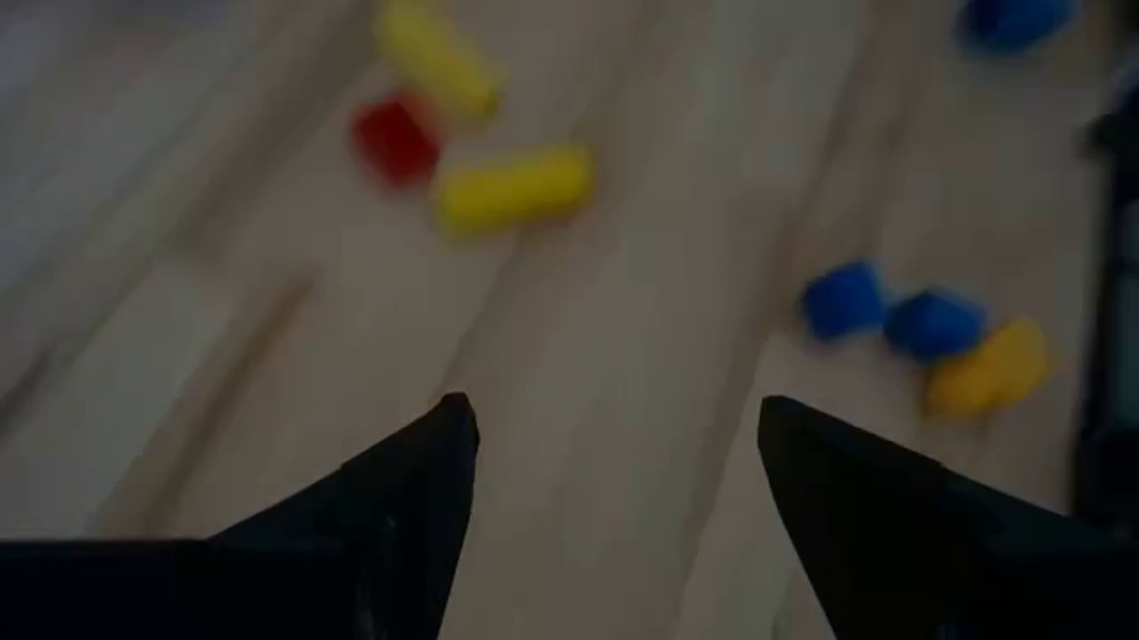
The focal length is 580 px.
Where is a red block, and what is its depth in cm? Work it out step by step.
Location: (395, 137)
Edges: (369, 165), (419, 122)
Span in the image = √((419 − 369)² + (165 − 122)²) = 66 px
Physical span ≈ 3.1 cm
Distance from the camera = focal length × physical span ÷ span in the image = 580 × 3.1 ÷ 66 = 27.2 cm
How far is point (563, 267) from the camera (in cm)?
29.0
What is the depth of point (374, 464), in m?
0.075
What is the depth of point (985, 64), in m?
0.404
